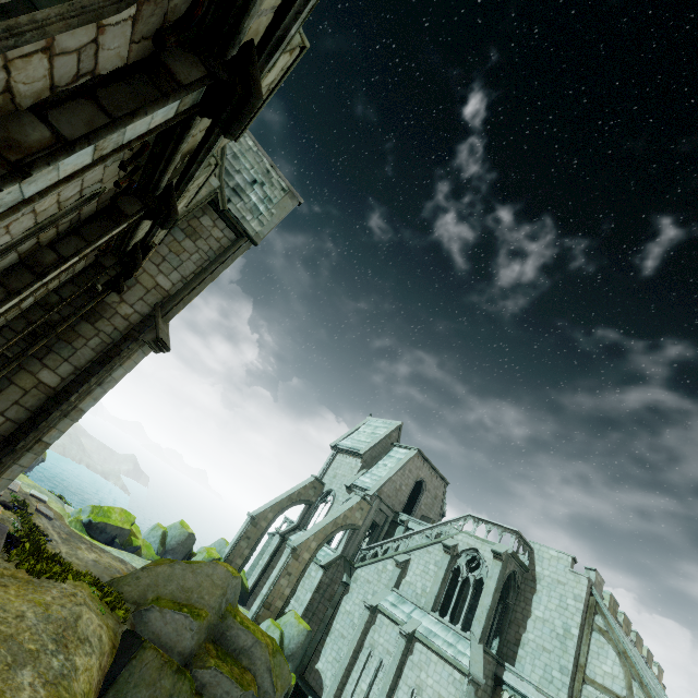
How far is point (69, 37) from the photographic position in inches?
83.0

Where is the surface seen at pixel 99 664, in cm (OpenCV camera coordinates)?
(-828, 1050, 1160)

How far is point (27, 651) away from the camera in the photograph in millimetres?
9562

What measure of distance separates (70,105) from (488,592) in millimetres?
26118

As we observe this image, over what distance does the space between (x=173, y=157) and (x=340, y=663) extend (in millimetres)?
27567

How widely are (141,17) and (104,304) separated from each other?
1139 centimetres

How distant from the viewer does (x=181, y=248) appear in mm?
13203

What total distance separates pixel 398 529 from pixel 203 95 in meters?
32.6

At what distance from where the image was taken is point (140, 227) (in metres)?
7.00

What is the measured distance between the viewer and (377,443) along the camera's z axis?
116 feet

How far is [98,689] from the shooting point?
1127 centimetres

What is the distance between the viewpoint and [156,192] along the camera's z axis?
561 centimetres

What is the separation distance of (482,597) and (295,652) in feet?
39.9

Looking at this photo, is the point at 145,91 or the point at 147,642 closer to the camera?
the point at 145,91

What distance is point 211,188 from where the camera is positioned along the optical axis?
13.4m

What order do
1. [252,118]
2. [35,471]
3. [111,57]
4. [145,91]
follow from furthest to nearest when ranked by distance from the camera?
[35,471] > [252,118] > [145,91] > [111,57]

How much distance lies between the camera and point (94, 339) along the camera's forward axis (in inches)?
447

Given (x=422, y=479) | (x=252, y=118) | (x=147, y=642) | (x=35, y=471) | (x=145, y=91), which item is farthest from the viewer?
(x=35, y=471)

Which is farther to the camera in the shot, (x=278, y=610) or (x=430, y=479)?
(x=430, y=479)

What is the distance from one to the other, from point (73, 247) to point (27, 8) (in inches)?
153

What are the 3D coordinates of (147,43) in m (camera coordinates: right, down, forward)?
(-1.55, -2.35, 2.68)

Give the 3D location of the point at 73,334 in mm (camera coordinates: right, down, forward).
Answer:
(-8704, -465, 11031)

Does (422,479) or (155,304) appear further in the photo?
(422,479)
